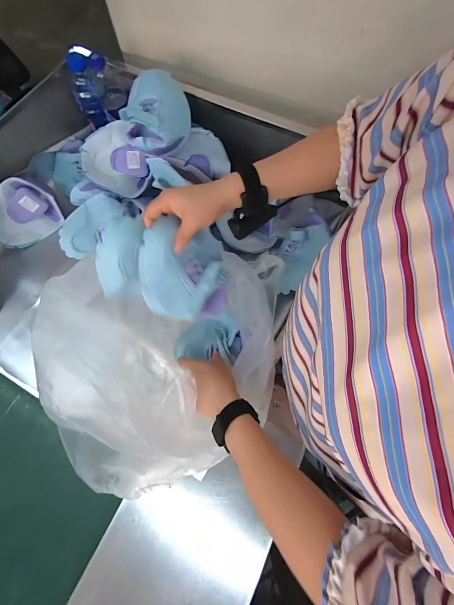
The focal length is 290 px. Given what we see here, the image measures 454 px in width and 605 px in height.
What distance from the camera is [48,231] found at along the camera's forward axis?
650 mm

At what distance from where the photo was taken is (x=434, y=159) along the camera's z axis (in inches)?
7.68

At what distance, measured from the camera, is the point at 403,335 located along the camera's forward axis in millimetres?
185

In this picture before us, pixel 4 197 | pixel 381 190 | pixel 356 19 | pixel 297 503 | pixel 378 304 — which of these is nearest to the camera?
pixel 378 304

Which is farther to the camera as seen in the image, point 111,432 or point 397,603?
point 111,432

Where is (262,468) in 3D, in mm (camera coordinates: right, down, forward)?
(37, 181, 339)

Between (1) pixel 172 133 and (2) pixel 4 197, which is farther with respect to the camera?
(2) pixel 4 197

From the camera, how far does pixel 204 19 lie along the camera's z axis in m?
0.483

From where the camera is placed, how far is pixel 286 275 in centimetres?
54.8

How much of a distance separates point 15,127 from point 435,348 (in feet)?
2.599

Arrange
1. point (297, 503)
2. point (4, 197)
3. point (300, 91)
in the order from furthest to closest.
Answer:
1. point (4, 197)
2. point (300, 91)
3. point (297, 503)

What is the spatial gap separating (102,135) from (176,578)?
31.35 inches

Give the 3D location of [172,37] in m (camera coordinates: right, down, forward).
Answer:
(-0.113, -0.548, 0.533)

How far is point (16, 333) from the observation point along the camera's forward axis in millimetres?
593

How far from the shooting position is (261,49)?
490 millimetres

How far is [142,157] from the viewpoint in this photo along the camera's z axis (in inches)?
21.72

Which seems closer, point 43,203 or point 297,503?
point 297,503

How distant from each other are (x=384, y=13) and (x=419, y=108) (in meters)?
0.296

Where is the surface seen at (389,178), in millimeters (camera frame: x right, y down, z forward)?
(127, -99, 224)

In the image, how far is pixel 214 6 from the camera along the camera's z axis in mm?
455

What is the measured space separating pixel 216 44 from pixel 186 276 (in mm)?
490

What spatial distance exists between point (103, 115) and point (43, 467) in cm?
78.3

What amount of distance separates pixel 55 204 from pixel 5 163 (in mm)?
118
